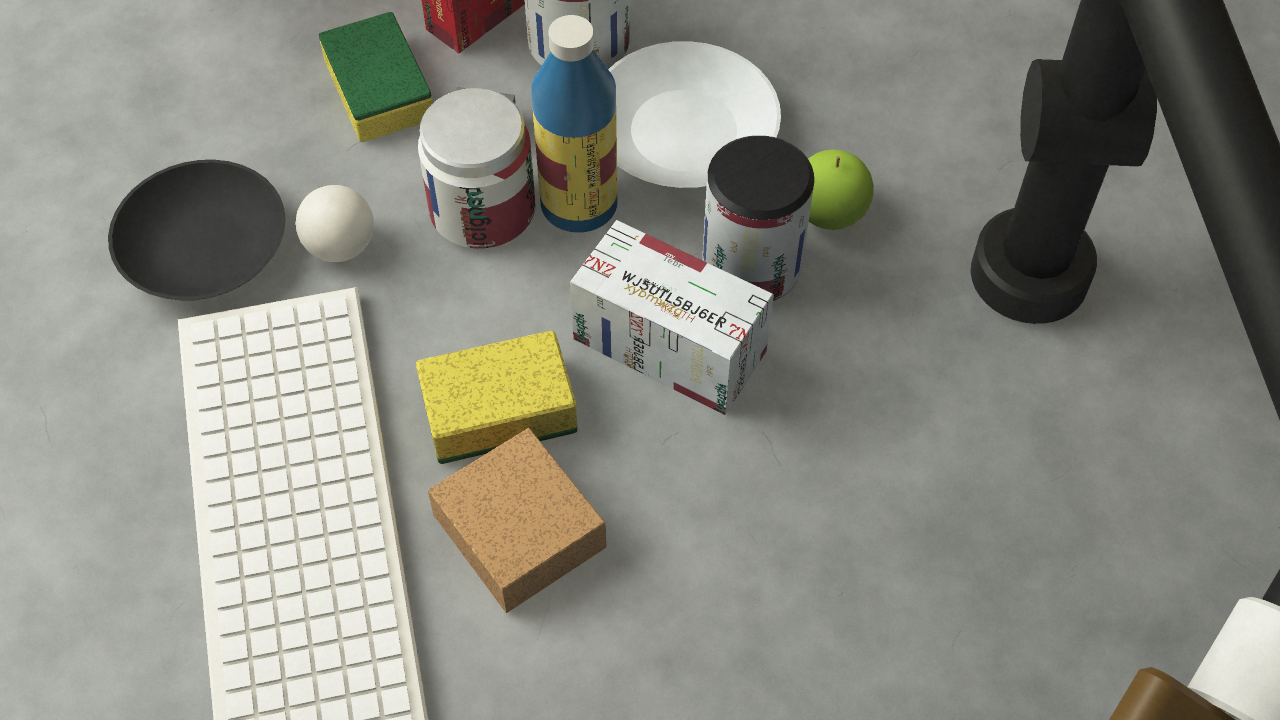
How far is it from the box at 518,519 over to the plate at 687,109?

39.9 centimetres.

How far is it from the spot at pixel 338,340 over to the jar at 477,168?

15.9 centimetres.

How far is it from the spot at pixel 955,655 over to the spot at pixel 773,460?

18.1 centimetres.

